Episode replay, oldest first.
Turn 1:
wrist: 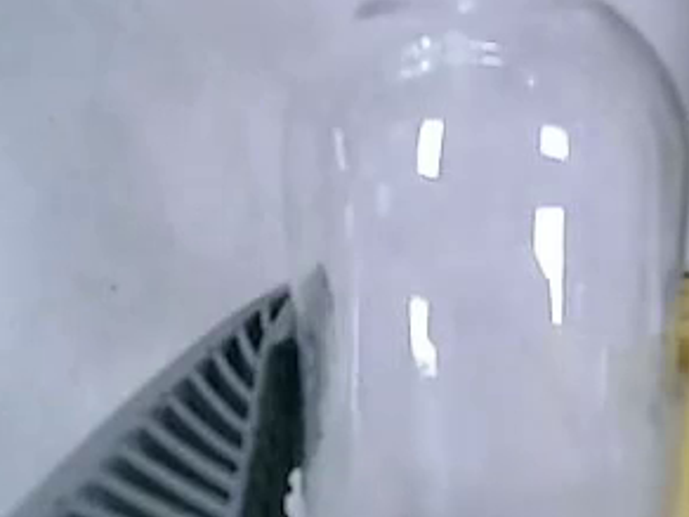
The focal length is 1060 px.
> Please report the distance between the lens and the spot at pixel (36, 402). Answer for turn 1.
The range from the camera to the spot at pixel (36, 402) is 22 cm.
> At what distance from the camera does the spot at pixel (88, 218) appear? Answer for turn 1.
The camera is separated from the spot at pixel (88, 218) by 21 cm.
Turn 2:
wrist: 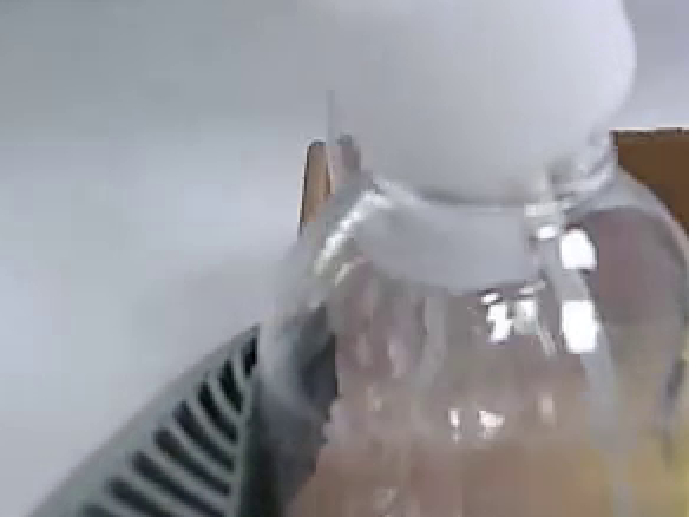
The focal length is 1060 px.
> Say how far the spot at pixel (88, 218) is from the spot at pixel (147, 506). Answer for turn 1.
Measured in 3D, the distance from the spot at pixel (88, 218) to the spot at pixel (147, 506) is 12 cm.
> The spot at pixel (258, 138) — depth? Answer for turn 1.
The spot at pixel (258, 138) has a depth from the camera of 21 cm.
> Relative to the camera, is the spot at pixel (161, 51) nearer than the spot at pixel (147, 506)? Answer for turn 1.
No.
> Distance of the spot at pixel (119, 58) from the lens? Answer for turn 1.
Seen from the camera, the spot at pixel (119, 58) lies at a depth of 21 cm.
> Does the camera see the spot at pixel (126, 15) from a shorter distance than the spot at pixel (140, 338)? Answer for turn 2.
No.
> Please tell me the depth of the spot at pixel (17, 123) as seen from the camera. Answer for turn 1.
The spot at pixel (17, 123) appears at a camera distance of 21 cm.
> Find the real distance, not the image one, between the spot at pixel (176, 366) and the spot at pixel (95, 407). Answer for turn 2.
The 3D distance between the spot at pixel (176, 366) and the spot at pixel (95, 407) comes to 2 cm.
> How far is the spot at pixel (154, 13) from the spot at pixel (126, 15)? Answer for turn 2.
The spot at pixel (126, 15) lies at a distance from the spot at pixel (154, 13) of about 1 cm.
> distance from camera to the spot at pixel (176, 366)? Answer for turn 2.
The spot at pixel (176, 366) lies at roughly 28 cm from the camera.
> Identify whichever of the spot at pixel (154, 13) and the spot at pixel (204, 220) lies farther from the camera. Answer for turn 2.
Ranking the spot at pixel (154, 13) and the spot at pixel (204, 220) by depth, the farther comes out as the spot at pixel (154, 13).
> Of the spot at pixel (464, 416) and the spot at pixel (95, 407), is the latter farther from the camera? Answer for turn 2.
Yes.
